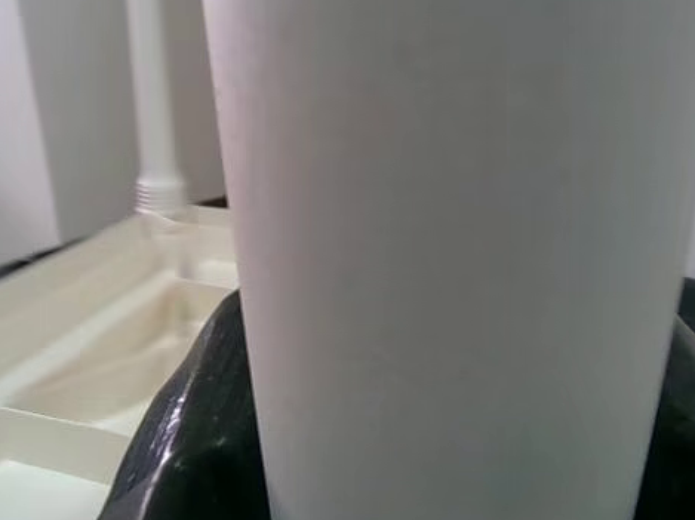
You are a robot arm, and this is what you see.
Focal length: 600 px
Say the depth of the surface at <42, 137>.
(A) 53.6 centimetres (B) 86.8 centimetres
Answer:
B
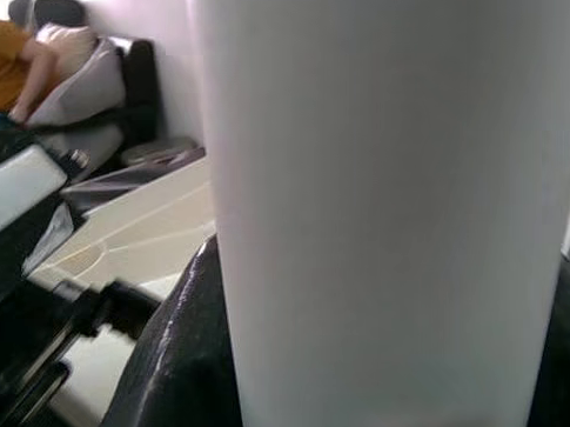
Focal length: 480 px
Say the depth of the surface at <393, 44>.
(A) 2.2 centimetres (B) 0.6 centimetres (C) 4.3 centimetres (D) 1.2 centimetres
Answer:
C
